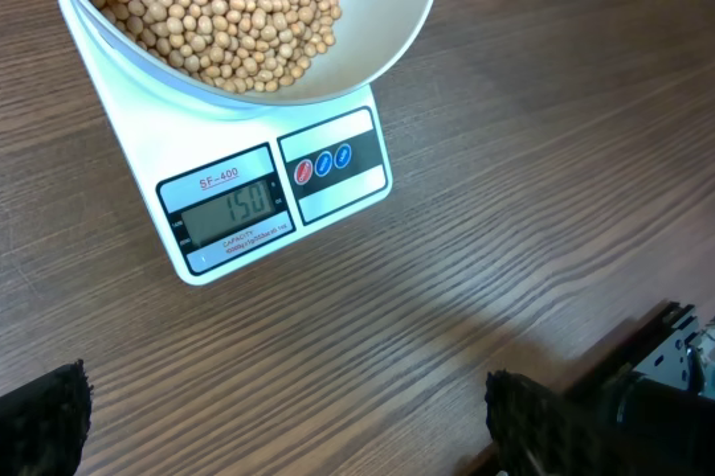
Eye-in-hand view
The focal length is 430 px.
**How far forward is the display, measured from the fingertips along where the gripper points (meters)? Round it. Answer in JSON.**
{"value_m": 0.15}

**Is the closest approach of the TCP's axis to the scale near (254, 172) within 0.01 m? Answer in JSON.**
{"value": false}

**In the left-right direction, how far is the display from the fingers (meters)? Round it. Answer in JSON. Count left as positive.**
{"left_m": 0.04}

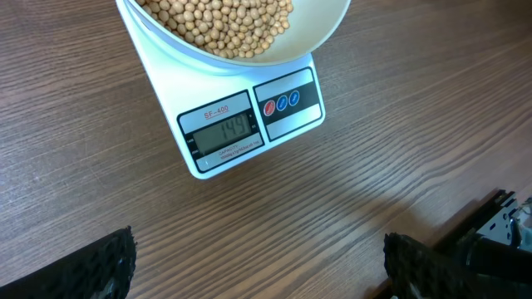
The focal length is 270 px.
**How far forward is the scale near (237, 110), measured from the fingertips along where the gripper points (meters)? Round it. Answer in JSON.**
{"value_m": 0.16}

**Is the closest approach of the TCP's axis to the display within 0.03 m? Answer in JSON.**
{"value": false}

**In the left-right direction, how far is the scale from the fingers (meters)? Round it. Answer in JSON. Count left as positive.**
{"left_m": 0.03}

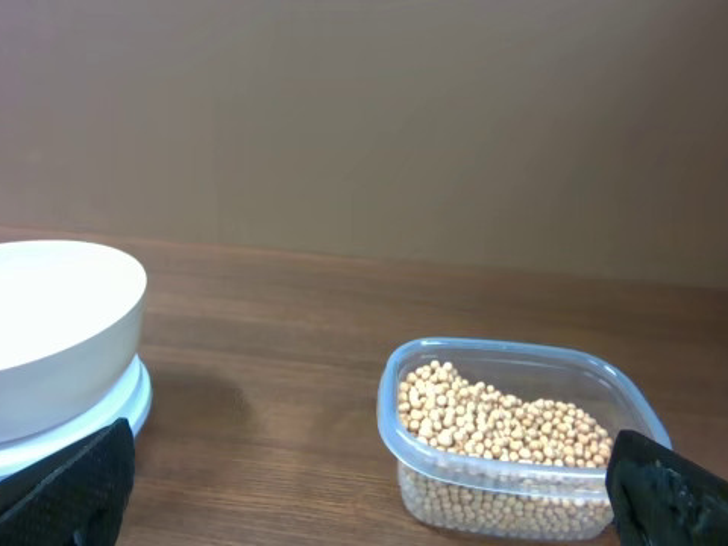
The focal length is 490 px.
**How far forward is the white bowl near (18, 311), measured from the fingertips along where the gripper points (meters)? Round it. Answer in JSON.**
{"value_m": 0.24}

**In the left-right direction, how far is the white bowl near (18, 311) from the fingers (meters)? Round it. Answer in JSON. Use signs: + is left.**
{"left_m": 0.27}

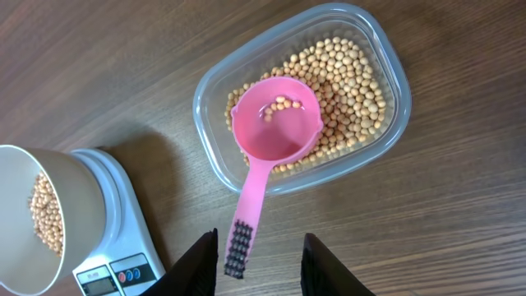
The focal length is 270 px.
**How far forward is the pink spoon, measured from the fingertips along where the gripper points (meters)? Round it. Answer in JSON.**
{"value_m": 0.15}

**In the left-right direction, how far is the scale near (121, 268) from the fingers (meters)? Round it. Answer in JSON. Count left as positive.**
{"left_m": 0.18}

